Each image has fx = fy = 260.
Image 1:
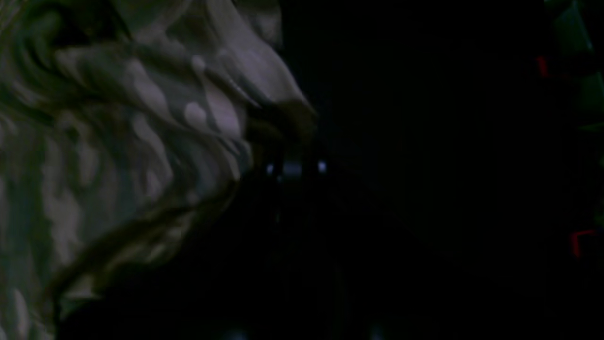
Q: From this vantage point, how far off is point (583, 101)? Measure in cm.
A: I'd estimate 31.8 cm.
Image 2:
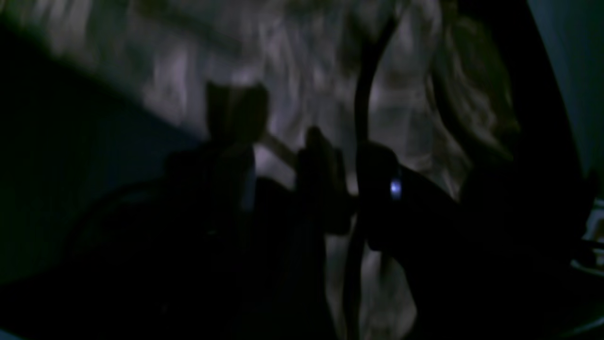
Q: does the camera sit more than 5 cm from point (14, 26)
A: yes
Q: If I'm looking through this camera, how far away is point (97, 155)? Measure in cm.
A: Maybe 13.0 cm.
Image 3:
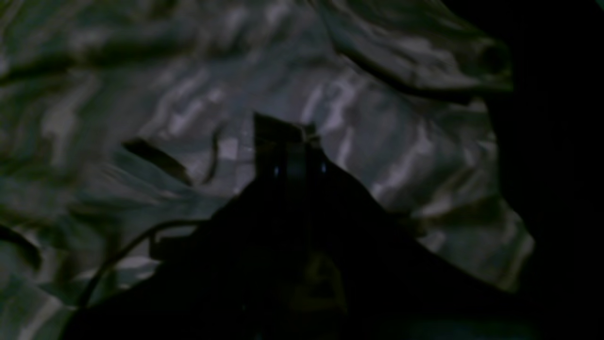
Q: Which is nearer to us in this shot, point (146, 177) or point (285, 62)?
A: Closer: point (146, 177)
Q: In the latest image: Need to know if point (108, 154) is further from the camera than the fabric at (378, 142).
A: no
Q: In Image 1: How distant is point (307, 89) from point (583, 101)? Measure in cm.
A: I'd say 36.2 cm.
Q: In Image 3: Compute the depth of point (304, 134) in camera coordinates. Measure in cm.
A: Around 17.6 cm.
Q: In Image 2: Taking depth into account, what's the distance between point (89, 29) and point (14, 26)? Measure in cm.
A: Roughly 2.8 cm.
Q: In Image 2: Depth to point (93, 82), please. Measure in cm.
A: Estimated at 12.8 cm.
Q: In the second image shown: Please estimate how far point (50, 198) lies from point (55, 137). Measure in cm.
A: 3.0 cm
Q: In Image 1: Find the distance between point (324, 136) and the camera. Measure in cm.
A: I'd say 21.7 cm.
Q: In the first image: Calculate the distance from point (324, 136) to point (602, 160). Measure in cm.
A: They're about 38.4 cm apart.
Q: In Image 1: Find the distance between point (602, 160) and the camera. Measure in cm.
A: It's roughly 32.5 cm from the lens.
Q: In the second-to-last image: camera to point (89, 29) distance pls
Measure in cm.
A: 12.5 cm from the camera.
